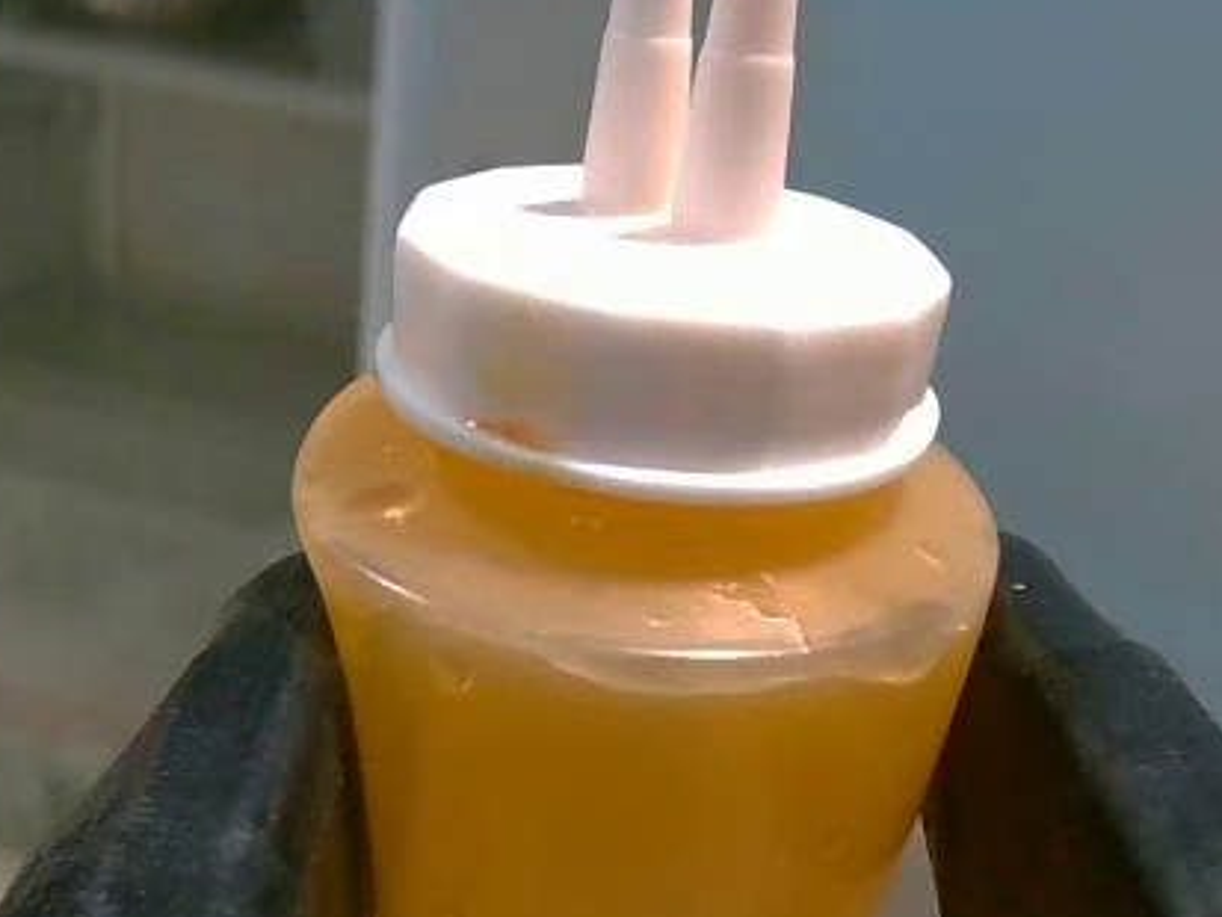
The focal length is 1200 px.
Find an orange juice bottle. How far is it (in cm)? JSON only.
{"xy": [652, 551], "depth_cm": 6.6}
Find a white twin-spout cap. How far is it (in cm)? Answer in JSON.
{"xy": [646, 320], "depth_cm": 6.1}
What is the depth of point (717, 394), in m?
0.062
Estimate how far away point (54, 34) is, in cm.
50.7
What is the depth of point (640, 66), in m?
0.065
